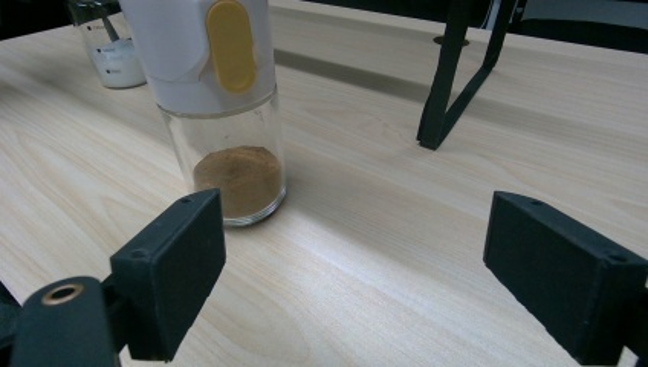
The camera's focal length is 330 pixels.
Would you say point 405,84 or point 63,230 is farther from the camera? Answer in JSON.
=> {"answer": "point 405,84"}
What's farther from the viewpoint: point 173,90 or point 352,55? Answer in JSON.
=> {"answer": "point 352,55"}
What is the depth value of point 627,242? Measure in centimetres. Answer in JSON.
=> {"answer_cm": 21.4}
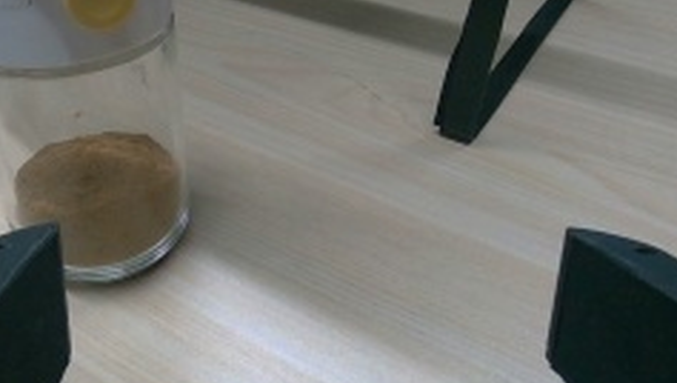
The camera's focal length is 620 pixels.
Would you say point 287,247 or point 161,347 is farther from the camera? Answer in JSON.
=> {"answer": "point 287,247"}
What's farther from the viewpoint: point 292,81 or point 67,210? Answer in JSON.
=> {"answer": "point 292,81"}
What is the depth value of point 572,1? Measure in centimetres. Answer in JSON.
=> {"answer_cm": 43.5}
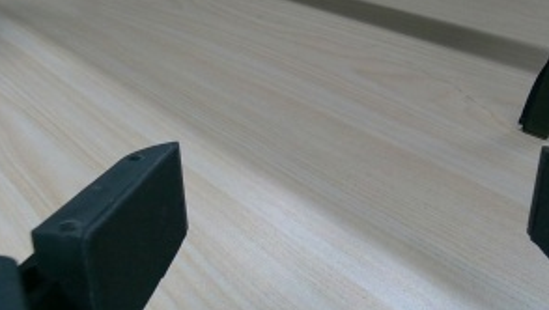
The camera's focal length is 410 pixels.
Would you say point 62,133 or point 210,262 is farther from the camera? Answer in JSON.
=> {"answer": "point 62,133"}
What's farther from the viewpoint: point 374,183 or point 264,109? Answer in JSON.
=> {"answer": "point 264,109"}
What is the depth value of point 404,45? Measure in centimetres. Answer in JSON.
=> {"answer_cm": 32.4}
